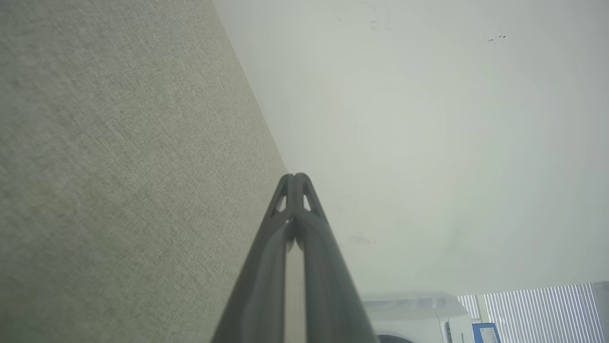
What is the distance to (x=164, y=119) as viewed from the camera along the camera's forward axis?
0.157m

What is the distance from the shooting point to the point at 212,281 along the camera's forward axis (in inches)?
6.69

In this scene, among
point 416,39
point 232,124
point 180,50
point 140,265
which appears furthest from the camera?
point 416,39

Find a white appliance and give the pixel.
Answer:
[418,317]

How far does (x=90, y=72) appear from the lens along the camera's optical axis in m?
0.118

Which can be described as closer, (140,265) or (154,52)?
(140,265)

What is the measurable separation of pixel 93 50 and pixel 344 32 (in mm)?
433

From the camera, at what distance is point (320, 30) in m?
0.455

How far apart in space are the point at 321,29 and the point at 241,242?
42.5 centimetres

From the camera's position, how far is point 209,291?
16.6 centimetres

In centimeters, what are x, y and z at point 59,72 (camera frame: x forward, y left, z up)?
(10.4, 11.8, 4.4)

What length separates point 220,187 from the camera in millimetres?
195

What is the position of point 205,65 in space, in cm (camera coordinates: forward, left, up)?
(21.1, 9.2, 9.1)

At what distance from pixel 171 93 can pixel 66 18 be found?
6.6cm

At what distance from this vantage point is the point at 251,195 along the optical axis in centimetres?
23.7

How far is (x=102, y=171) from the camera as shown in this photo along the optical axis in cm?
11.6

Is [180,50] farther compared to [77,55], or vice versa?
[180,50]

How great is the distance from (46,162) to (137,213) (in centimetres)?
4.8
